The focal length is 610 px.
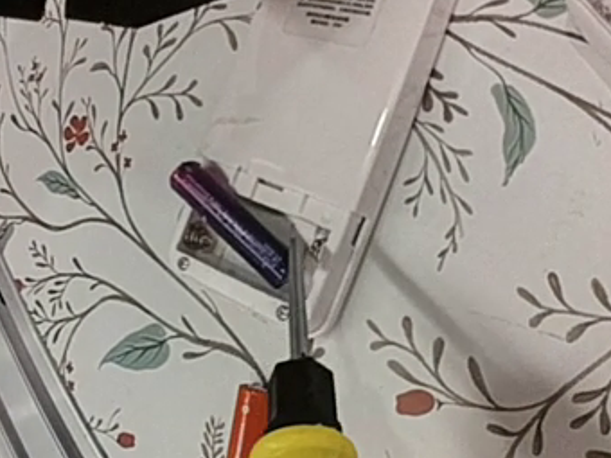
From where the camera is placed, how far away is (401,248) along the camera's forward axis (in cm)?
16.1

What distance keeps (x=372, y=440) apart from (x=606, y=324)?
6.7cm

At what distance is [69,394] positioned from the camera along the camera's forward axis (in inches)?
8.42

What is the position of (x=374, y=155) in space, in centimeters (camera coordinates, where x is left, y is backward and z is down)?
(-1.7, -15.1, -1.8)

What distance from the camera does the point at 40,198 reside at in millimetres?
238

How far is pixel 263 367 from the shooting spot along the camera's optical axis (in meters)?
0.176

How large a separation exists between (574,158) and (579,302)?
1.40 inches

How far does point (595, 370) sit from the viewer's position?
13.2cm

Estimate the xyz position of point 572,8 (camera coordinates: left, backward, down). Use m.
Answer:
(-0.065, -0.134, -0.054)

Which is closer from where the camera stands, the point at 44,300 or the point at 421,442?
the point at 421,442

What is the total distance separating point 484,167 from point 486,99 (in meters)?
0.019

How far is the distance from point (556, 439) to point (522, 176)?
66mm

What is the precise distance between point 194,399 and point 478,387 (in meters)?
0.089

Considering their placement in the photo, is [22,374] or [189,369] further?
[22,374]

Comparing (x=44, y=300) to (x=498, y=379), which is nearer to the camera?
(x=498, y=379)

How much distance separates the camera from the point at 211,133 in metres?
0.176

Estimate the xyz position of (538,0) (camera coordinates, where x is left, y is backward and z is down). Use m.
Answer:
(-0.064, -0.152, -0.062)

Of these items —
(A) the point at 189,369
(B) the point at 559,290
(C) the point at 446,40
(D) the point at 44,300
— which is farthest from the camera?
(D) the point at 44,300

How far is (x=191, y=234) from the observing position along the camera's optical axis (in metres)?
0.178

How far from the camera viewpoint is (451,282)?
15.3 centimetres

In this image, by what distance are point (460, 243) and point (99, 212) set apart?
13.3 centimetres

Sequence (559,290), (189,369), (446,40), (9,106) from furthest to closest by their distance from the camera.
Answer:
(9,106) > (189,369) > (446,40) > (559,290)

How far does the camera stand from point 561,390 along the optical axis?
0.444 ft
